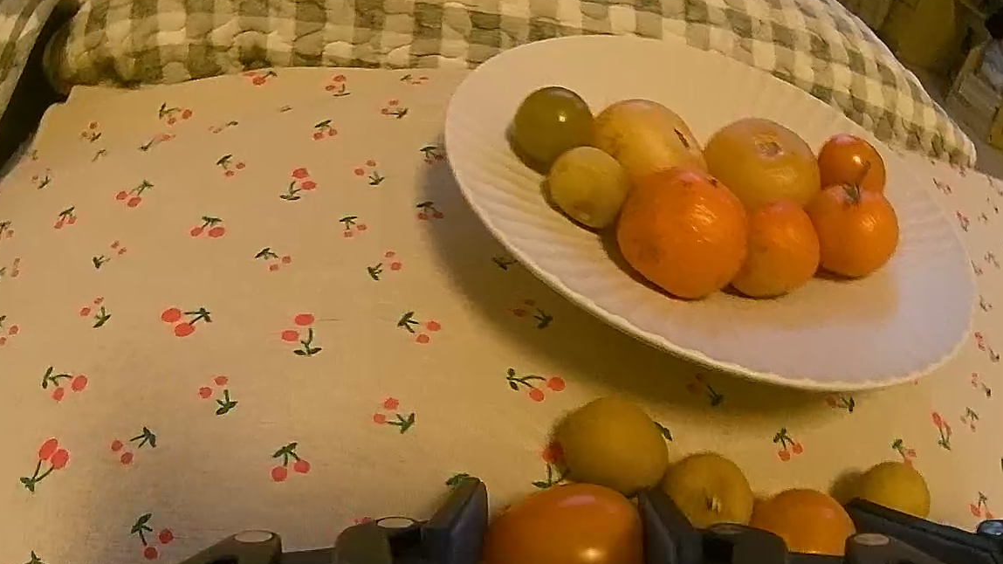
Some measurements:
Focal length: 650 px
The real-world width of the orange fruit @ (x=679, y=232) is close to 42 mm.
